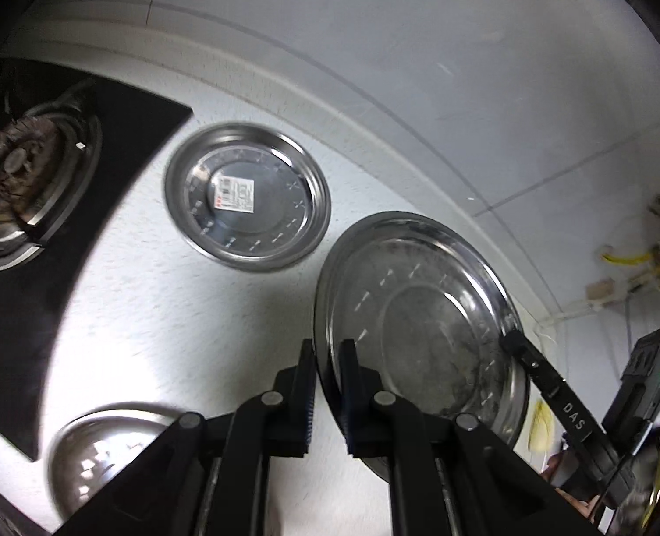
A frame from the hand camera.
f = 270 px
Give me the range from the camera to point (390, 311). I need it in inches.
5.6 in
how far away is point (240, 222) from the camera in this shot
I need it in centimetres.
23.1 cm
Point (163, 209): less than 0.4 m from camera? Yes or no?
yes
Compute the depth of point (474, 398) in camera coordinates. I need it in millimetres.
156 mm
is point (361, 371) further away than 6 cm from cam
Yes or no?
yes
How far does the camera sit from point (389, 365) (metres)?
0.138 m
